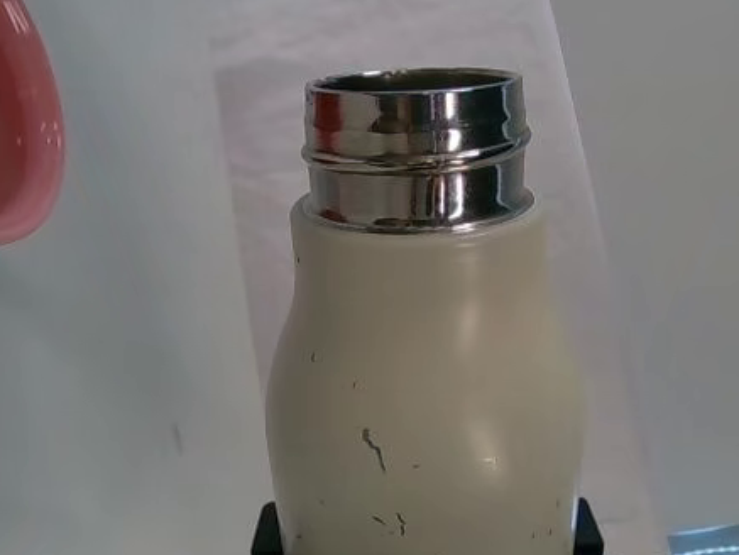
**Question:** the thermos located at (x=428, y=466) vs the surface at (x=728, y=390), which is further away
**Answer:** The surface at (x=728, y=390)

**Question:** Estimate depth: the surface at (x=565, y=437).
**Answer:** ~13.3 cm

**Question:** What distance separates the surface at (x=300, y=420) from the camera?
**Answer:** ~13.2 cm

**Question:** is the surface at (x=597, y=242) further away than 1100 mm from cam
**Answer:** No

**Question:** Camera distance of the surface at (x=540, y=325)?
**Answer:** ~12.7 cm

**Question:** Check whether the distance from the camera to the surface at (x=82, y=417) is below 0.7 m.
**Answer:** Yes

